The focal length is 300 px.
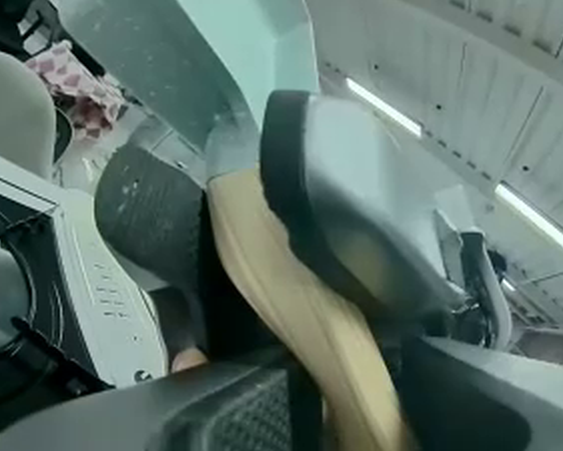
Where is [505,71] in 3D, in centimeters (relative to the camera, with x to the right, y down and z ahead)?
(162.7, -115.4, 167.3)

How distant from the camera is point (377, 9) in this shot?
92.18 inches

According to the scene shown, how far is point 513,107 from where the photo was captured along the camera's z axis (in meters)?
1.867

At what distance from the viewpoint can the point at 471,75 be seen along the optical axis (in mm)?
2016

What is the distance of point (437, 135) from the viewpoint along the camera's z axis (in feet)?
10.633

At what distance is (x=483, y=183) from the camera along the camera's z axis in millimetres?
3067

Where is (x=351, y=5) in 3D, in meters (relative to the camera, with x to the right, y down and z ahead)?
(0.635, -2.301, 2.625)

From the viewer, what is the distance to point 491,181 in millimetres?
2929

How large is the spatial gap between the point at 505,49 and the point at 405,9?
2.838 ft

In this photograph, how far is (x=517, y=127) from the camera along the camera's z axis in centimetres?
199.8

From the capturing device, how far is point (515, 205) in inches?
88.59
